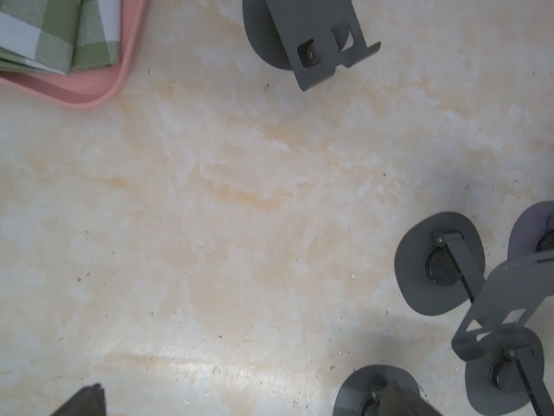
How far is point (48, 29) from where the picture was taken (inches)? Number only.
6.9

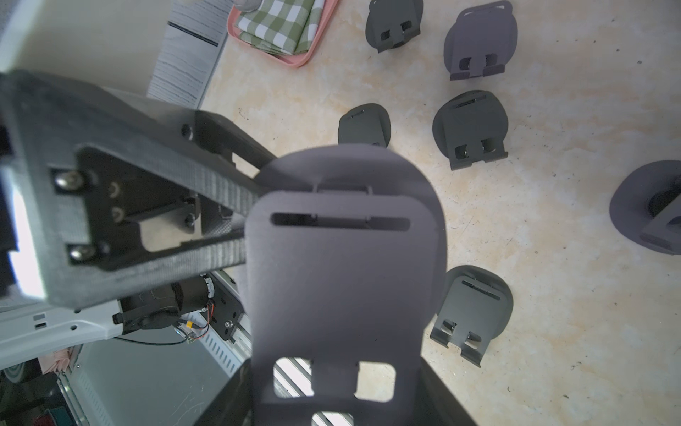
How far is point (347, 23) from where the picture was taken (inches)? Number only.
14.9

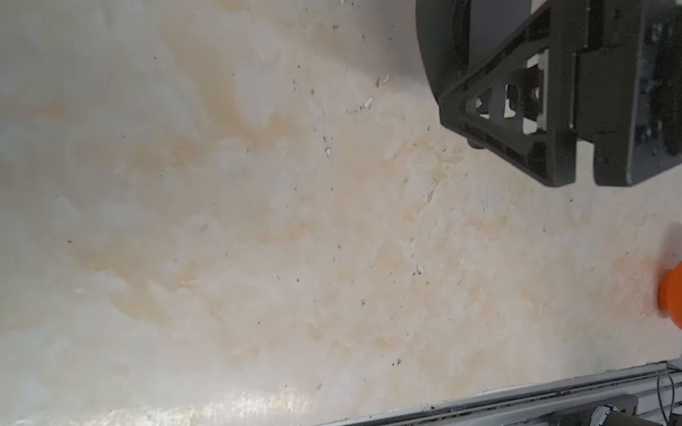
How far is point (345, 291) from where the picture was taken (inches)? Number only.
11.5

